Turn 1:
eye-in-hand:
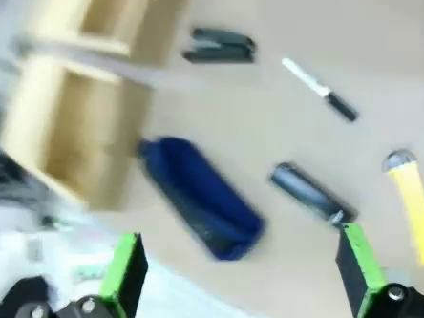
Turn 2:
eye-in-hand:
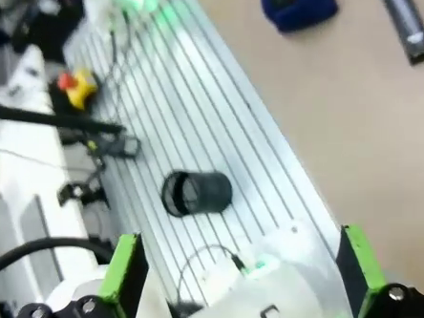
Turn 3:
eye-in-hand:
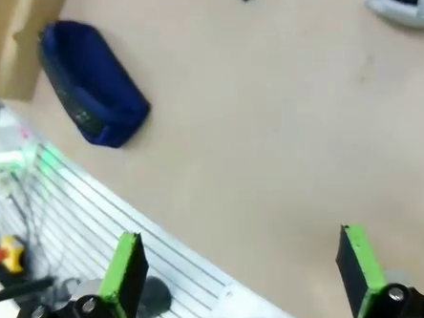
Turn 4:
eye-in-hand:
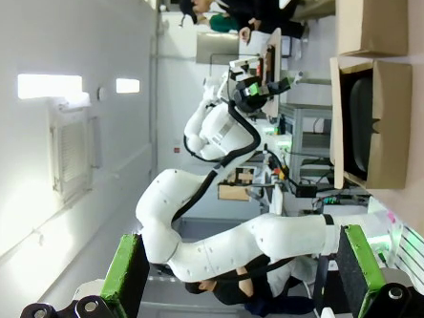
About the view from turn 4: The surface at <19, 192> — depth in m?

approximately 2.141 m

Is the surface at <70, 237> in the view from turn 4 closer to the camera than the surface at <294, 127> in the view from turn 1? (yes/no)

no

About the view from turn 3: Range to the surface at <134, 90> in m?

approximately 0.450 m

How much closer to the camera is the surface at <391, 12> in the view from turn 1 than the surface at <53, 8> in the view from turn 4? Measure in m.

1.962 m

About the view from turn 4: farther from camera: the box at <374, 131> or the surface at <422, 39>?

the box at <374, 131>

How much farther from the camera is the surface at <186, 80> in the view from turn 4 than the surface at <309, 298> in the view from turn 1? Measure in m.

5.310 m

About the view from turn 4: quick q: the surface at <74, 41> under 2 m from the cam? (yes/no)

no

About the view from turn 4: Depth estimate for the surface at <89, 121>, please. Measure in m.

approximately 3.307 m

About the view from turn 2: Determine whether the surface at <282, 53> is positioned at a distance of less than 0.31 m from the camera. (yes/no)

no

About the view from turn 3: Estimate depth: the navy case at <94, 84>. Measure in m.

approximately 0.426 m

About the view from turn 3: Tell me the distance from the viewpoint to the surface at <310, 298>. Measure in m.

approximately 0.356 m

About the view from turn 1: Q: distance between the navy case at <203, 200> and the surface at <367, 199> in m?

approximately 0.215 m

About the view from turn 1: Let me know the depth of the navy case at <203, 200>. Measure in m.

approximately 0.466 m

